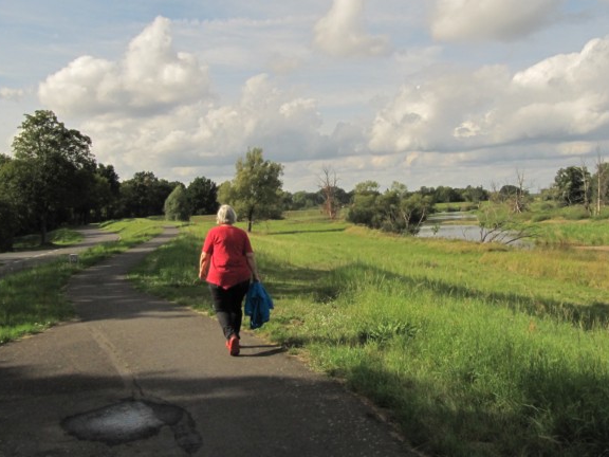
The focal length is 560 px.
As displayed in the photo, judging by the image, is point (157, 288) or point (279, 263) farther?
point (279, 263)

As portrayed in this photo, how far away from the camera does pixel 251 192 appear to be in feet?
212

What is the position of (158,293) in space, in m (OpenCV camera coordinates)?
(-3.31, 1.47, 13.16)

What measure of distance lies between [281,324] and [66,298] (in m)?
6.48

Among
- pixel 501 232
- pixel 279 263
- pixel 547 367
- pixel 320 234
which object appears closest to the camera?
pixel 547 367

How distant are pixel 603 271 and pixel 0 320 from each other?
78.8 feet

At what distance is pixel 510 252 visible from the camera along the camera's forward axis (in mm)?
34275

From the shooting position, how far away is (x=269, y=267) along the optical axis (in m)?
20.2

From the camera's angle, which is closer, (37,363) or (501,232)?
(37,363)

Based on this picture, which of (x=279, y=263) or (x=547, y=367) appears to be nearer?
(x=547, y=367)

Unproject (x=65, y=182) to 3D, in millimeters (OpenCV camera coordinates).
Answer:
(-21151, -4140, 51256)

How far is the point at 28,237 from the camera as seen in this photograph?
58277 mm

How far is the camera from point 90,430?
191 inches

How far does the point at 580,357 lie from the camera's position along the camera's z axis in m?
5.75

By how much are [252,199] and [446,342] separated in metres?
59.1

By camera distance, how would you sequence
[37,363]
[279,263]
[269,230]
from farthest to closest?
[269,230]
[279,263]
[37,363]

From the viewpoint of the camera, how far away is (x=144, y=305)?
38.1 ft

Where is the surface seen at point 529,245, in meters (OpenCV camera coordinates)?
(18.59, 1.45, 45.32)

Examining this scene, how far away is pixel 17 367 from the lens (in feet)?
22.9

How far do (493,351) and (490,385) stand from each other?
84 cm

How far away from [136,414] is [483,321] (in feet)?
15.4

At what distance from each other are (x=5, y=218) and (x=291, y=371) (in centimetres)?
4473

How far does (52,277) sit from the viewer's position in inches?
666
